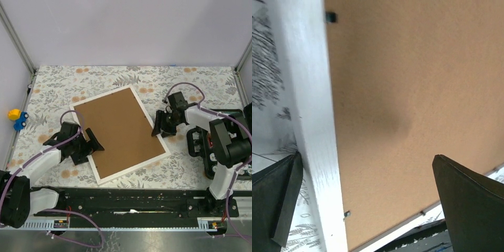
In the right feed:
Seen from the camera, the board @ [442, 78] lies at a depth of 17.2 centimeters.
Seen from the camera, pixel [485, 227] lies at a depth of 8.3 centimeters.
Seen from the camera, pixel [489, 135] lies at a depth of 27.2 centimeters.
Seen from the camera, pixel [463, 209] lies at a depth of 10.2 centimeters.
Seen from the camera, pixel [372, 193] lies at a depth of 20.5 centimeters.
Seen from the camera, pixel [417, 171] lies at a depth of 22.8 centimeters.
